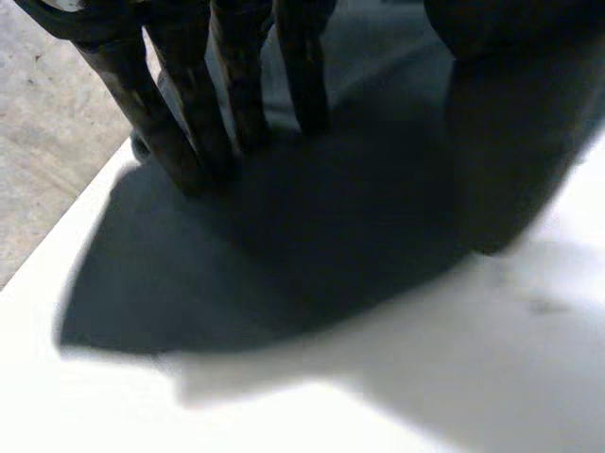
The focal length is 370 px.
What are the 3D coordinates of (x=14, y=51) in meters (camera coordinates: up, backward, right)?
(0.265, -0.547, -0.428)

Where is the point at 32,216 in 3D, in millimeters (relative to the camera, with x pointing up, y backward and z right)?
(21, -578, -426)

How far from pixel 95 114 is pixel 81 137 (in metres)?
0.05

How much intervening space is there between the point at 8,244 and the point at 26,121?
19.2 centimetres

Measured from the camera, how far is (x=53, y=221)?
23.58 inches

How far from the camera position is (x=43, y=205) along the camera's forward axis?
58.8cm

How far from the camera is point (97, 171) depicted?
636 millimetres

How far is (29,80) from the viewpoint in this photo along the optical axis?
0.56 meters

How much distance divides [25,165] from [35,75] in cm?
14.1

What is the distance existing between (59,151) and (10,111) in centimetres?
7.9

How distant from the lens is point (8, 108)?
54.8 cm

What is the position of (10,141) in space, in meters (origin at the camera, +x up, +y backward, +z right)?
(0.133, -0.553, -0.440)

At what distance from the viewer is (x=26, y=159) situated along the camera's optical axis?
1.863ft

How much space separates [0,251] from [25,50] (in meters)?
0.31

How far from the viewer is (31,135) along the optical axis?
56.9 centimetres

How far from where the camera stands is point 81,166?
0.62 m

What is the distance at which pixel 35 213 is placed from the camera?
58.1 centimetres
